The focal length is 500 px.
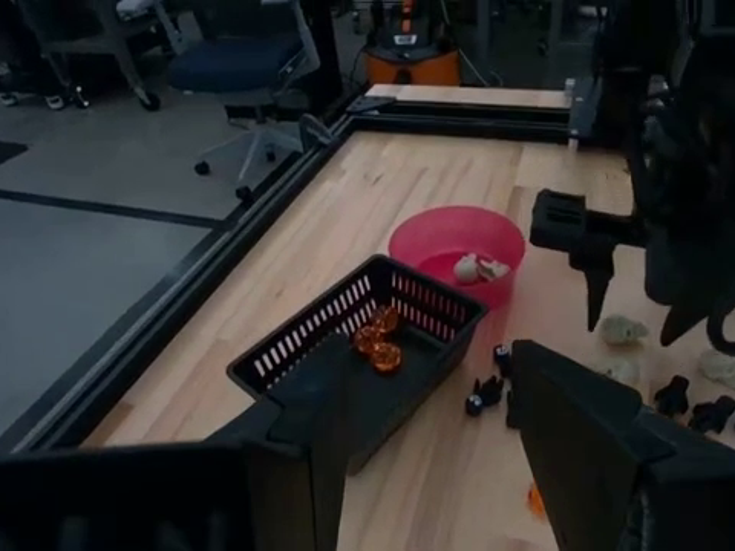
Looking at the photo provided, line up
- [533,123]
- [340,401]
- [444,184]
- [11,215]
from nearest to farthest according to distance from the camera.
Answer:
[340,401] → [444,184] → [533,123] → [11,215]

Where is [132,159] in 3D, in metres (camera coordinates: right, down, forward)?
(-1.234, -0.611, 2.741)

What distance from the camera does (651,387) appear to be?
33.4 centimetres

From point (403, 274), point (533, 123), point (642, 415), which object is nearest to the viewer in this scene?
point (642, 415)

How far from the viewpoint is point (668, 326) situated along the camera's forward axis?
1.079ft

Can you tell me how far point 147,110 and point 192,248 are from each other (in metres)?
1.753

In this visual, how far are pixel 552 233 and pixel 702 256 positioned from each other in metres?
0.088

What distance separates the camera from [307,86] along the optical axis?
2.628 meters

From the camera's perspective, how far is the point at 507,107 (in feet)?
2.250

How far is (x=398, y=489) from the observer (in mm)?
308

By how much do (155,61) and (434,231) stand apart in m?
3.928

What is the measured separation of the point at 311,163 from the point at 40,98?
389.3cm

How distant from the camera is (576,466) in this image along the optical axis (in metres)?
0.077

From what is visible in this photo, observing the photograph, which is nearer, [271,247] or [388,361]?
[388,361]

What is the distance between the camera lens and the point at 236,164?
255.3cm

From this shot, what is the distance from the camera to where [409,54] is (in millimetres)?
2358

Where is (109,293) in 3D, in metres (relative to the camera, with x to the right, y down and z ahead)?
(-0.913, 0.063, 1.849)

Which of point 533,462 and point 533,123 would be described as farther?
point 533,123

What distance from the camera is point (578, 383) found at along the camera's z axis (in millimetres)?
82

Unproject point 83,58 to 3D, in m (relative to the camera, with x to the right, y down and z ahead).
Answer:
(-1.892, -1.452, 3.499)

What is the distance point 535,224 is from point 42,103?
4.183 meters

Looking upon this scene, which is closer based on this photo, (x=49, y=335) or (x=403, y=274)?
(x=403, y=274)

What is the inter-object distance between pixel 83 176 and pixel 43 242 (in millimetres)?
588
